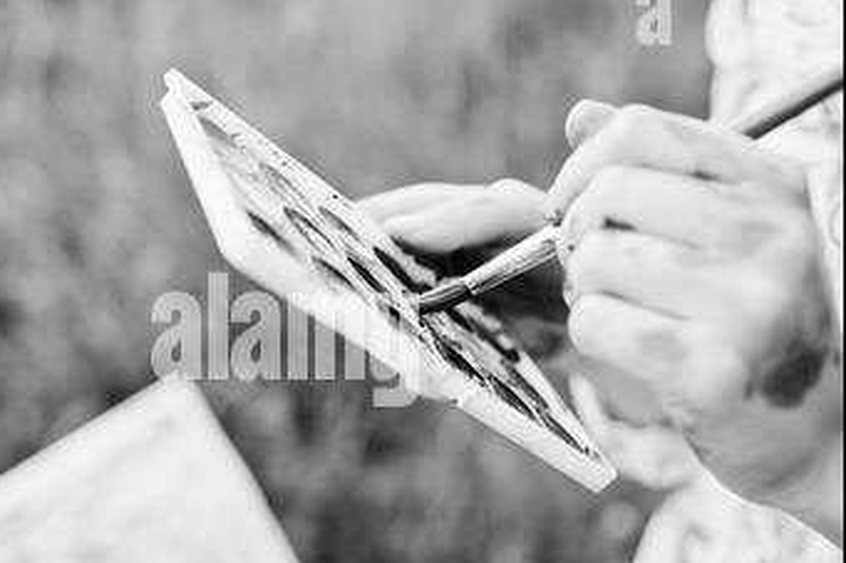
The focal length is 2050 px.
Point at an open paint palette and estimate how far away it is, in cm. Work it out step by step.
Pixel: (365, 281)
Edge pixels: (162, 102), (604, 484)
Apparent size = sqrt((604 - 162)**2 + (484 - 102)**2) = 584 px
Actual size ~ 19.0 cm
Distance from the camera = focal length * actual size / apparent size = 2050 * 19.0 / 584 = 66.7 cm
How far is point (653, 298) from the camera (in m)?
0.61
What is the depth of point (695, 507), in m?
0.85
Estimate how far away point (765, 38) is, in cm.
76.5
